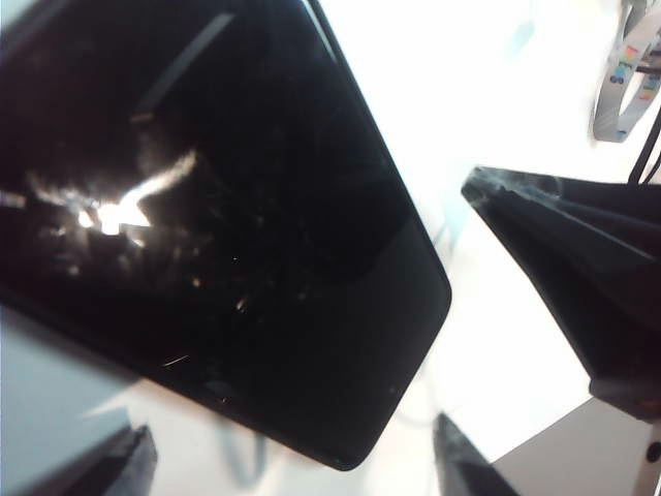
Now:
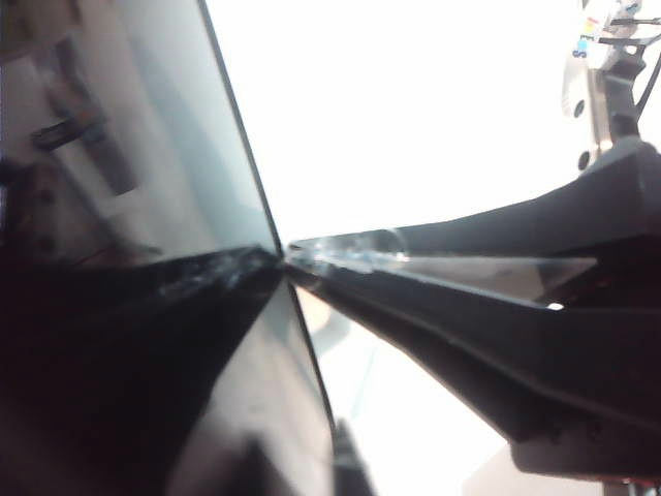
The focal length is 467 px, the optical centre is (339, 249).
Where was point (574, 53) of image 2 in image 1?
[612, 78]
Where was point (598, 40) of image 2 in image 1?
[636, 69]
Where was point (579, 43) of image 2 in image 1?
[617, 70]
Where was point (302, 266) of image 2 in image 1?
moved
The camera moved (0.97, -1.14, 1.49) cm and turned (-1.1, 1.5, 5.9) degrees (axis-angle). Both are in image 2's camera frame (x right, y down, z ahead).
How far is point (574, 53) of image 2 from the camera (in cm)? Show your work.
Match in image 1: (612, 78)
Lens distortion: small
Without the rotation = (612, 78) rotated by (1.1, -1.5, -5.9) degrees = (579, 44)
Parallax in y = 44 − 53 = -9 px, too small to triangulate
Depth by eye ≈ 28.1 cm
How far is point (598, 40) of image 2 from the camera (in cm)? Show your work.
Match in image 1: (636, 69)
Lens distortion: small
Without the rotation = (636, 69) rotated by (1.1, -1.5, -5.9) degrees = (601, 33)
Parallax in y = 33 − 40 = -7 px, too small to triangulate
Depth by eye ≈ 27.9 cm
